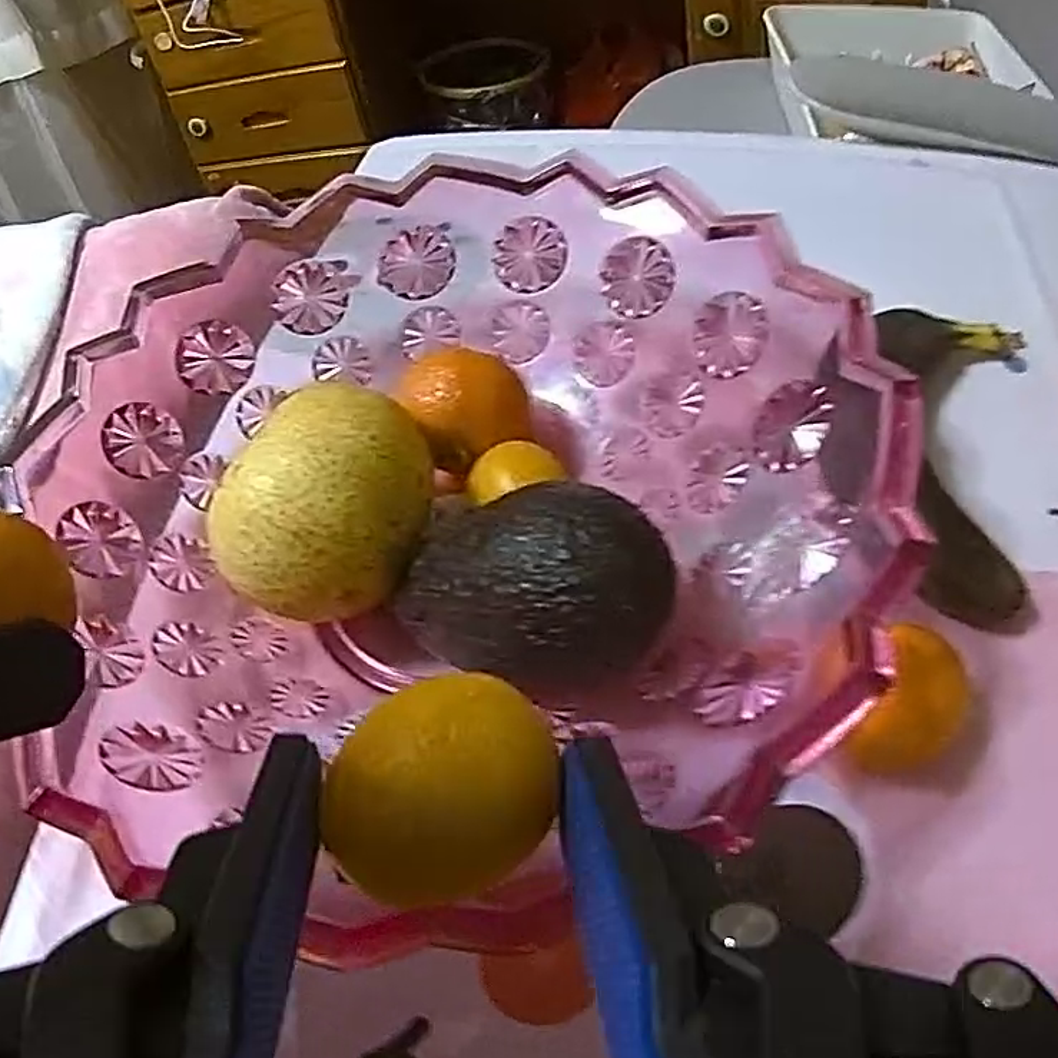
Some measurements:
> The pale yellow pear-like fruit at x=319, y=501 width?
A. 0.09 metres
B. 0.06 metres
B
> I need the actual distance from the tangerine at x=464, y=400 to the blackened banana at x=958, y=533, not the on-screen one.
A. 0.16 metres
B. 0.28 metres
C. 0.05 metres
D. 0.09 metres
A
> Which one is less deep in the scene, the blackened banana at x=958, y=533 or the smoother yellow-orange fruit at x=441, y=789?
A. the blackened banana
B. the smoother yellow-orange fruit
B
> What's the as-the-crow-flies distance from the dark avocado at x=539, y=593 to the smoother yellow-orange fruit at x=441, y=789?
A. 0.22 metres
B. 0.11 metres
B
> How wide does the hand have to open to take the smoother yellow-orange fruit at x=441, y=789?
0.04 metres
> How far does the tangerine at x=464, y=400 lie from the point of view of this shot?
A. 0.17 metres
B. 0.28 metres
B
